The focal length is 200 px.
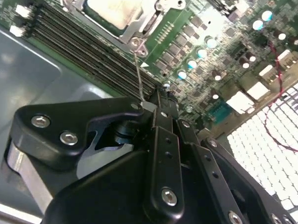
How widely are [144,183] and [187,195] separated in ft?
0.060

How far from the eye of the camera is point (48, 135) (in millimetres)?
67

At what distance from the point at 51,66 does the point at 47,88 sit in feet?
0.080

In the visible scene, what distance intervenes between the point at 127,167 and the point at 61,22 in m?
0.169

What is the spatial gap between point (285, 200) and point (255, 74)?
0.115 metres

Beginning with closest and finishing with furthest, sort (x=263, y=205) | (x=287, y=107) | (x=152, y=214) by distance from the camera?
(x=152, y=214) → (x=263, y=205) → (x=287, y=107)

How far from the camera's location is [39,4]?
0.574ft

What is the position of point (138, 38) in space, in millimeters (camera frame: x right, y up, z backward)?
(-10, 70, -185)

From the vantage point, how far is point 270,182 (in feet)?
0.464

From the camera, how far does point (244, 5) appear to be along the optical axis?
154mm

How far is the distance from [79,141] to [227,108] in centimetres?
18.5

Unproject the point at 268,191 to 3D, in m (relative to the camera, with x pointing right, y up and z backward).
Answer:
(0.086, -0.057, -0.139)

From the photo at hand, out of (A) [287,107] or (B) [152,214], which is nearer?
(B) [152,214]

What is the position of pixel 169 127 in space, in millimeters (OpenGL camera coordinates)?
(11, -9, -109)

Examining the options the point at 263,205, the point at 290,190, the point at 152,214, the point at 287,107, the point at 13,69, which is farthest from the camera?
the point at 13,69

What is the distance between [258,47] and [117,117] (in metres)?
0.164

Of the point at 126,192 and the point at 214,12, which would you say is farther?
the point at 214,12

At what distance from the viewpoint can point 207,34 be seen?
0.603ft

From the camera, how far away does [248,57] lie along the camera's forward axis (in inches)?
7.29

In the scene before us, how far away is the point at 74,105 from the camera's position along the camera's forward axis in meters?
0.088

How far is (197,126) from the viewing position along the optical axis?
0.233m

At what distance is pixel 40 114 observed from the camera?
0.073m
